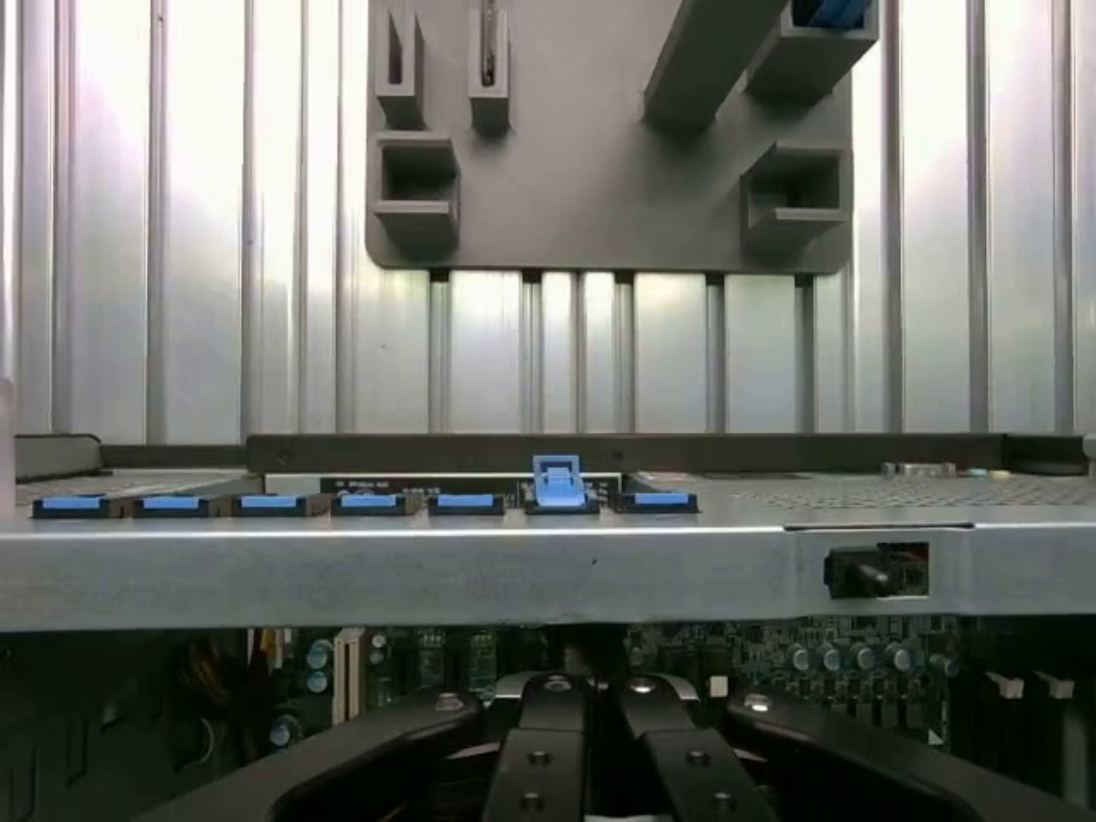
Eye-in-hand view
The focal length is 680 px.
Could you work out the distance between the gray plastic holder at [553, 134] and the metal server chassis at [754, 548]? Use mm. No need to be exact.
222
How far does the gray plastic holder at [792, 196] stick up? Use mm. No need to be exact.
44
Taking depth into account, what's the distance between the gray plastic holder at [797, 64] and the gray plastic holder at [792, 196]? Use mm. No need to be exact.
51
